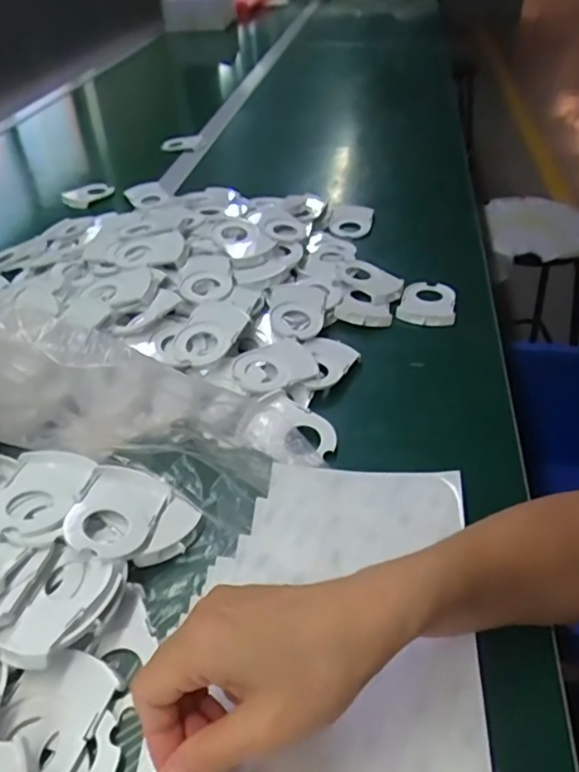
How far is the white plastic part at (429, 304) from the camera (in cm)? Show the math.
Endpoints: (396, 308), (454, 308)
Physical size ≈ 6.3 cm
Size in pixels = 454 − 396 = 58 px
Focal length ≈ 570 px
Distance from the camera = focal length × physical size / size in pixels = 570 × 6.3 / 58 = 61.9 cm
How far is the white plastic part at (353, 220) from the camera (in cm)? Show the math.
Endpoints: (326, 221), (373, 221)
Physical size ≈ 6.3 cm
Size in pixels = 373 − 326 = 47 px
Distance from the camera = focal length × physical size / size in pixels = 570 × 6.3 / 47 = 76.4 cm
